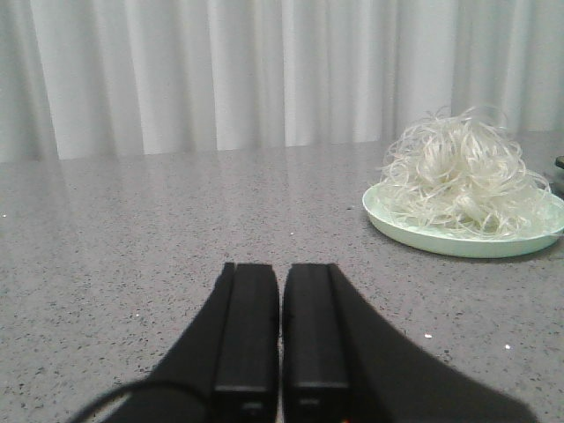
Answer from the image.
For pixel 524,310 and pixel 16,220, which is farther from the camera? Reply in plain English.
Pixel 16,220, I'd say.
Which one is farther, camera-wise: pixel 341,293 or pixel 284,130? Reply in plain English.
Pixel 284,130 is the more distant one.
Tell me the distance from the viewpoint to pixel 529,84. Reply in plain English.
Pixel 529,84 sits about 796 millimetres away.
